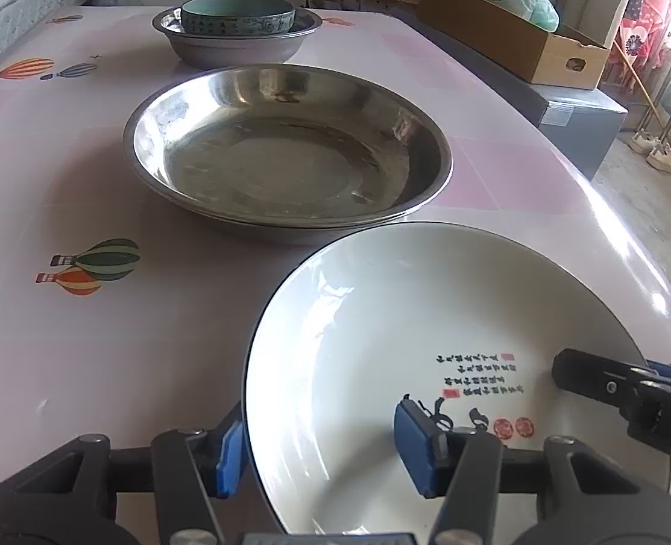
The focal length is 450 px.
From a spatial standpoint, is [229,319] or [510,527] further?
[229,319]

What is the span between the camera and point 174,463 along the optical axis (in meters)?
0.08

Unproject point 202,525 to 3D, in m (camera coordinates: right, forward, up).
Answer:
(-0.021, 0.060, -0.039)

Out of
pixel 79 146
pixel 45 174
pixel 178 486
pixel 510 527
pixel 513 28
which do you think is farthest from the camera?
pixel 513 28

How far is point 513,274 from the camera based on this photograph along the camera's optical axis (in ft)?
0.69

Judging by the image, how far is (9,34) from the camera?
772mm

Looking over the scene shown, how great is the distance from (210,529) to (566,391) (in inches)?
6.84

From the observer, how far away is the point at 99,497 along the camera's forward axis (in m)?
0.06

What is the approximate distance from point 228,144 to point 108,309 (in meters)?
0.15

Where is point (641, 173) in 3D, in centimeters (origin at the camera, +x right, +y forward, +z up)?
(138.1, 165.8, 47.3)

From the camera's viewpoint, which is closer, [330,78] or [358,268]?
[358,268]

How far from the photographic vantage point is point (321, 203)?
261 millimetres

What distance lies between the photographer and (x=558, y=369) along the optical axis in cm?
18.3

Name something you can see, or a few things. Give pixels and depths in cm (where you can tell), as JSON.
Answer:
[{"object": "white plate", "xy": [418, 351], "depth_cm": 19.3}, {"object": "teal bowl", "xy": [237, 12]}, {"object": "steel bowl", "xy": [236, 42], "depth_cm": 35.2}]

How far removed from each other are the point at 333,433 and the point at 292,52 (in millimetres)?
378

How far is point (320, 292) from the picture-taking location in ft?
0.59

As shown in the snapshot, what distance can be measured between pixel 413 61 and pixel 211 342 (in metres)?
0.44

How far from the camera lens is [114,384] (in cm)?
16.6
